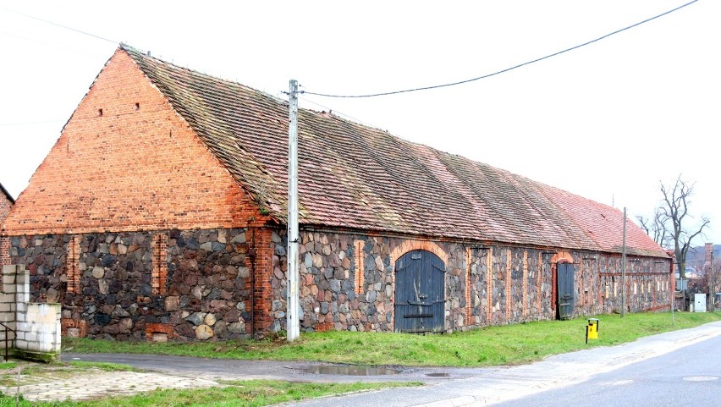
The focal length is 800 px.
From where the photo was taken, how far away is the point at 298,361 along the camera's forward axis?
17188mm

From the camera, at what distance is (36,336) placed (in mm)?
16031

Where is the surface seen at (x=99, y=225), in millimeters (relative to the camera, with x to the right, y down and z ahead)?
(-7077, 596, 21594)

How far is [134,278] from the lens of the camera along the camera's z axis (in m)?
20.9

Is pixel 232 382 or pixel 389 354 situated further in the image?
pixel 389 354

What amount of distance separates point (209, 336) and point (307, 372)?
485 centimetres

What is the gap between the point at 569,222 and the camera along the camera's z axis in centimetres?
4284

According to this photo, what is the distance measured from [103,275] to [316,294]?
5.83 metres

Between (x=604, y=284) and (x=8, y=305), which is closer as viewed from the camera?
(x=8, y=305)

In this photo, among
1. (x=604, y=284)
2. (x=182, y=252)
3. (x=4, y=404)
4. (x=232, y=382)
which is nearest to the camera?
(x=4, y=404)

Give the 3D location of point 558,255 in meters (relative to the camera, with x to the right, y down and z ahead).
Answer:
(9.04, 2.39, 36.28)

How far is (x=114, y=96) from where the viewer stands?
21.8m

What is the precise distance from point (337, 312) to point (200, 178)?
503cm

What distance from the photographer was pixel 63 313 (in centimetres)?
2206

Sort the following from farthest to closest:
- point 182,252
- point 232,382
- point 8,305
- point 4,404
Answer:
point 182,252, point 8,305, point 232,382, point 4,404

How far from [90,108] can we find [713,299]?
58.7m

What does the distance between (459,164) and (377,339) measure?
19.9 m

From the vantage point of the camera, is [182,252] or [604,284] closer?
[182,252]

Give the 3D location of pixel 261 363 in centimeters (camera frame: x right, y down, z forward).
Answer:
(-209, 337, 1678)

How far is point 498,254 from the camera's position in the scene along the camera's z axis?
99.0 ft

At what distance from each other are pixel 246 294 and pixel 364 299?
4120 millimetres

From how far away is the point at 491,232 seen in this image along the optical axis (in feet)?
98.6

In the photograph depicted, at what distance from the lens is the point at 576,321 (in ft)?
116
